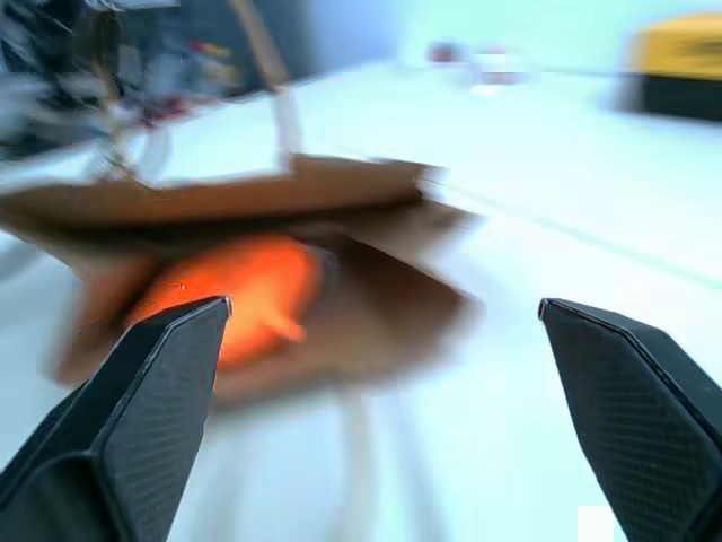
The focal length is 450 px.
From the viewpoint of this shot, is the surface at (270,282) under 16 centimetres away? (Y/N)
Answer:
N
How far do you reckon the surface at (656,459) is from the surface at (165,513)? Tell me briefly.
Answer:
About 7.5 centimetres apart.
Need depth of the surface at (706,381) from the camera. Tell me briefly.
Answer:
About 6.3 centimetres from the camera.
Depth of the surface at (656,459) from the viewer? Tell me briefly.
Answer:
Looks like 6.4 centimetres.
From this vantage point, how far off is the surface at (194,448)? Tell me briefly.
Answer:
8.2 centimetres, roughly.
